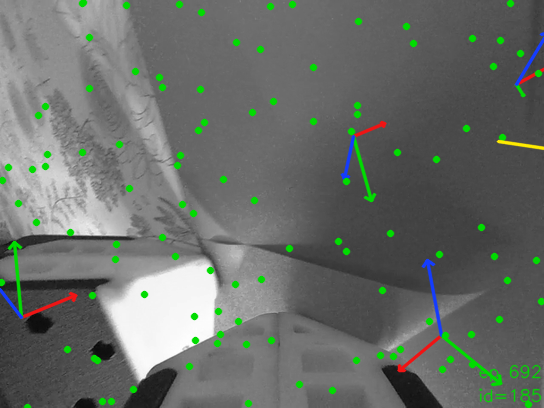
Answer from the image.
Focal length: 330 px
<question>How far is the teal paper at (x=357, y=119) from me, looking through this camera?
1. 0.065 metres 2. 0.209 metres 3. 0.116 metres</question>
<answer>1. 0.065 metres</answer>
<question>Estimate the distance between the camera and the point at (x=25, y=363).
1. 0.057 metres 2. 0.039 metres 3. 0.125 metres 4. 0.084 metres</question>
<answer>4. 0.084 metres</answer>
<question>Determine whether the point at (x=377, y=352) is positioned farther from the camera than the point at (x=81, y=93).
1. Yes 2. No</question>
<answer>2. No</answer>
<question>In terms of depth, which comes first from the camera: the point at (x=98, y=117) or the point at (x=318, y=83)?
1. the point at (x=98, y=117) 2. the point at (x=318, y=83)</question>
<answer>2. the point at (x=318, y=83)</answer>
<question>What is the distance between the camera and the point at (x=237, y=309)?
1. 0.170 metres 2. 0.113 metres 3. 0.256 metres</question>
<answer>2. 0.113 metres</answer>
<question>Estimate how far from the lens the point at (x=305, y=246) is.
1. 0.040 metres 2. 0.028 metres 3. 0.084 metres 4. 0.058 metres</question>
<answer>3. 0.084 metres</answer>
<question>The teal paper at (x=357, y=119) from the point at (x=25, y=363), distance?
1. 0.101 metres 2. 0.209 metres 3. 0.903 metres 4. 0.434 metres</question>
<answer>1. 0.101 metres</answer>
